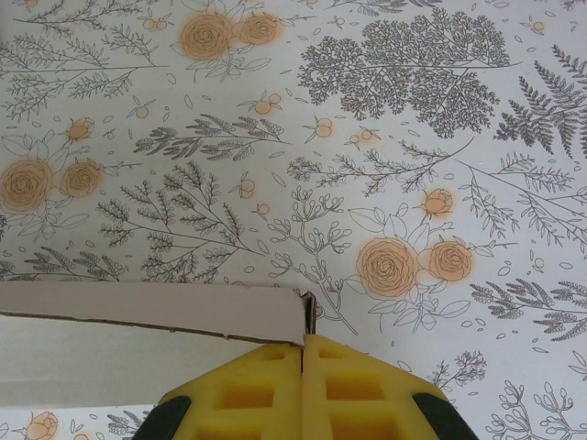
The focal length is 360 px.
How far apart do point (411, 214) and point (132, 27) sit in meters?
0.259

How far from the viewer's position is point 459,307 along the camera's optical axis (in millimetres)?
224

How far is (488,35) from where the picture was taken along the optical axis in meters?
0.267

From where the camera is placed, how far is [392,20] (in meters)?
0.273

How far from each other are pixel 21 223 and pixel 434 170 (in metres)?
0.290

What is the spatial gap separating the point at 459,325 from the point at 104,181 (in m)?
0.257

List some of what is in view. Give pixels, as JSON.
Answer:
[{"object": "box wall", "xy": [147, 313]}]

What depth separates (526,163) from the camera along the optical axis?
0.244 meters

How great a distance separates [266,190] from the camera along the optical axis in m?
0.247

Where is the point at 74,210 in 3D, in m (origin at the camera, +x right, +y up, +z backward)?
(-0.155, 0.007, -0.249)

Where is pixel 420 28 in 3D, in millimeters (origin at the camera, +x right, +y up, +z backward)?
(95, 146, -271)

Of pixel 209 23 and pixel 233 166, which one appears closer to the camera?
pixel 233 166

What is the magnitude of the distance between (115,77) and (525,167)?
1.003 ft

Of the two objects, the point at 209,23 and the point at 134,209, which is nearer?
the point at 134,209

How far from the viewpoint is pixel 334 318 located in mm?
226

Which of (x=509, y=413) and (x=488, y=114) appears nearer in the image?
(x=509, y=413)

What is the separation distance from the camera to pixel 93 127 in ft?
0.861

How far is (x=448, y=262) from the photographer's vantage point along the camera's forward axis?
0.231 m
